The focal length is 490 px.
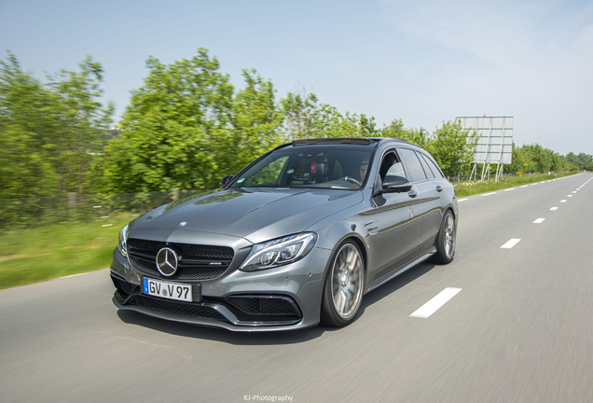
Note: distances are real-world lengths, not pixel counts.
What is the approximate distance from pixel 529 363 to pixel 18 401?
3049mm

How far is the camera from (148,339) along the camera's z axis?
351 centimetres

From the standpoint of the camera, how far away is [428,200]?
5859 mm

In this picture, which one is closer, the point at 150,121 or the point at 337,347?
the point at 337,347

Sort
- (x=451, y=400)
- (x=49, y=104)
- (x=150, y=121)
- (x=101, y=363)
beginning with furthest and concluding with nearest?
1. (x=150, y=121)
2. (x=49, y=104)
3. (x=101, y=363)
4. (x=451, y=400)

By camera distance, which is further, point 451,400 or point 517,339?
point 517,339

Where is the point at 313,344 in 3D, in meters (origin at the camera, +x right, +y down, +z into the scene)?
(0.12, 1.02, 3.47)

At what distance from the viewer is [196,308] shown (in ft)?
11.0

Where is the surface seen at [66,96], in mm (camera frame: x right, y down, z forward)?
(-4381, -2000, 9320)

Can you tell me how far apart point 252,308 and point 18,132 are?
6764 mm

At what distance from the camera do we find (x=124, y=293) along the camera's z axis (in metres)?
3.84

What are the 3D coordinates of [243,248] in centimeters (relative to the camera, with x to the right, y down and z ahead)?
(-36, 32, 333)

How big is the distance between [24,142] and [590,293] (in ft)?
27.9

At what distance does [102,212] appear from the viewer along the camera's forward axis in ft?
26.0

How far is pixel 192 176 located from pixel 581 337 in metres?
9.16

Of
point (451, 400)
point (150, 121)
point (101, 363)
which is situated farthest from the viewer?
point (150, 121)

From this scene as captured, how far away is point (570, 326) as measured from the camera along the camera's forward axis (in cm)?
397

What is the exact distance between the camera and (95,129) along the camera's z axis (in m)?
9.90

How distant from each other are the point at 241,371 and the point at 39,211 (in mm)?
5424

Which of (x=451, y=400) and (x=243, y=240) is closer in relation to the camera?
(x=451, y=400)

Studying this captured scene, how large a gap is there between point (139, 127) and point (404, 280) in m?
7.36

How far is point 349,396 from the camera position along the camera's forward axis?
268 centimetres

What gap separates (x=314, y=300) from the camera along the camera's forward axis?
346 centimetres
